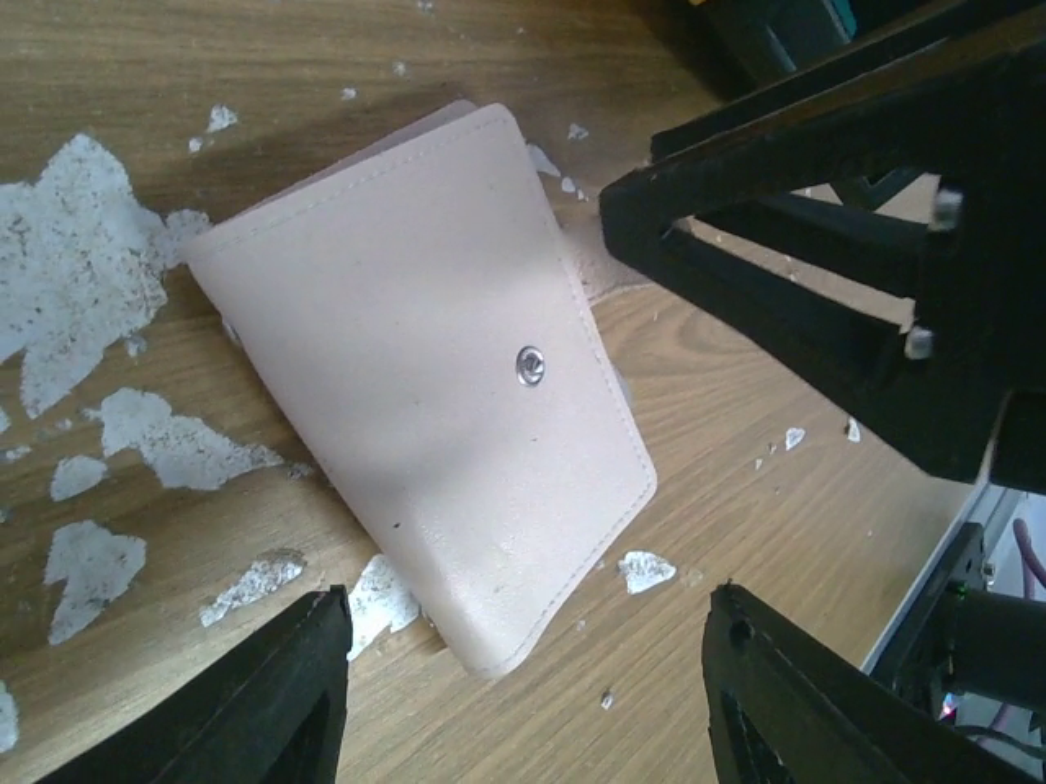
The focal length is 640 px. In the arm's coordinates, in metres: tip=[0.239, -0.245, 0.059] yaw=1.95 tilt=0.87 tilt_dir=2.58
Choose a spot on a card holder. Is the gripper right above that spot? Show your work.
Card holder: pixel (429, 392)
Spot straight below the gripper: (355, 571)
Offset right in the image ≈ 0.006 m
Offset up in the image ≈ 0.036 m
Image right, in the arm's axes = (cos(yaw), sin(yaw)) = (cos(1.95), sin(1.95)) = (-0.370, 0.929)
Image up, in the arm's axes = (-sin(yaw), cos(yaw)) = (-0.929, -0.370)
Move = offset right × image right + offset up × image up = 0.006 × (-0.370, 0.929) + 0.036 × (-0.929, -0.370) = (-0.036, -0.008) m
New position = tip + move = (0.239, -0.245) + (-0.036, -0.008) = (0.203, -0.253) m
Distance to move = √((-0.036)² + (-0.008)²) = 0.037 m
Lined up (within 0.02 m)? 0.037 ≥ 0.02, so no
